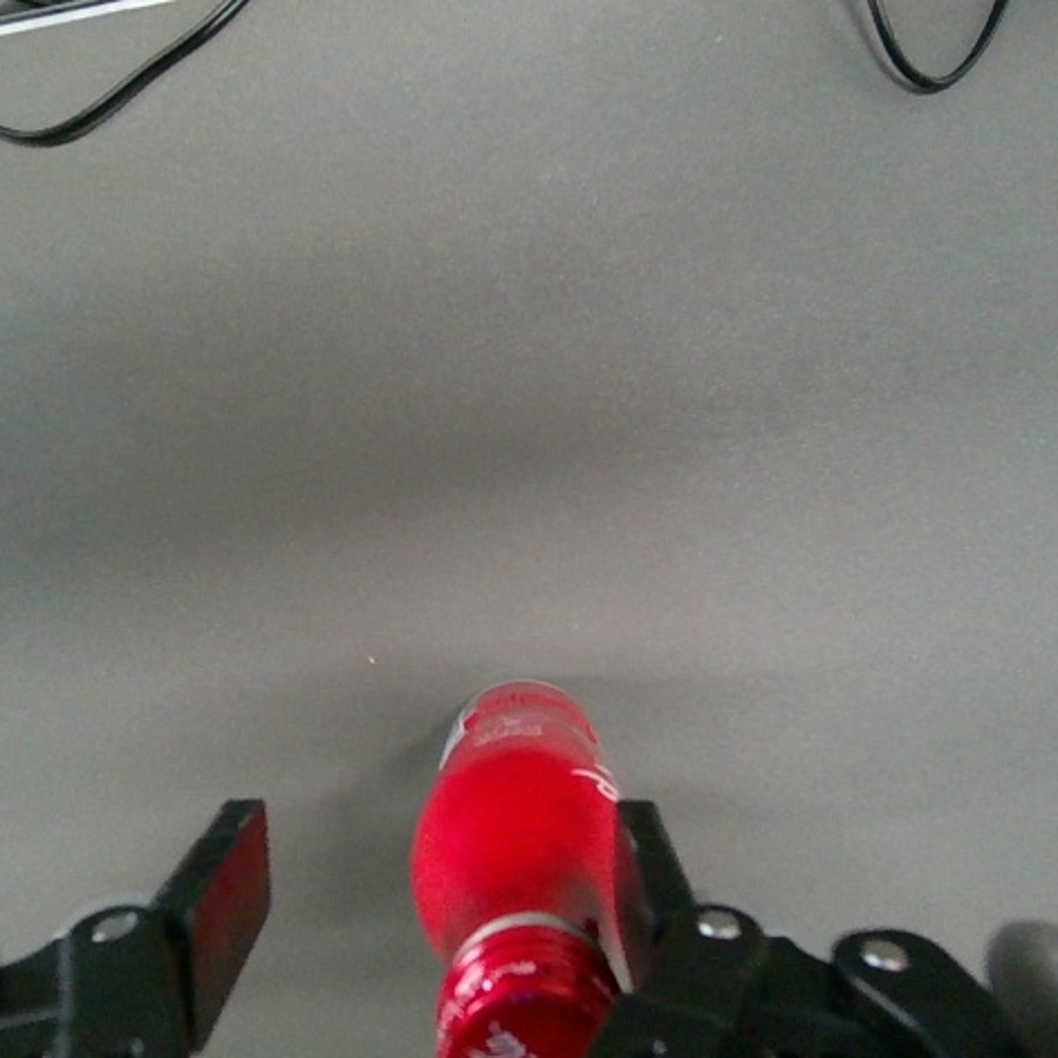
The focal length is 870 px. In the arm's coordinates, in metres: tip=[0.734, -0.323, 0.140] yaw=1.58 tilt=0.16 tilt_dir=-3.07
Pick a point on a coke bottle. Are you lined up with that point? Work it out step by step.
Coke bottle: pixel (518, 864)
Going straight down, the gripper lands at: (443, 782)
Error right in the image ≈ 0.016 m
Error up in the image ≈ -0.007 m
Image right, in the arm's axes = (cos(yaw), sin(yaw)) = (cos(1.58), sin(1.58)) = (-0.009, 1.000)
Image up, in the arm's axes = (-sin(yaw), cos(yaw)) = (-1.000, -0.009)
Move = error right × image right + error up × image up = 0.016 × (-0.009, 1.000) + (-0.007) × (-1.000, -0.009) = (0.007, 0.016) m
Goal = tip + move = (0.734, -0.323) + (0.007, 0.016) = (0.741, -0.307) m
Length of the move = √(0.007² + 0.016²) = 0.017 m
Lined up (within 0.02 m)? 0.017 < 0.02, so yes
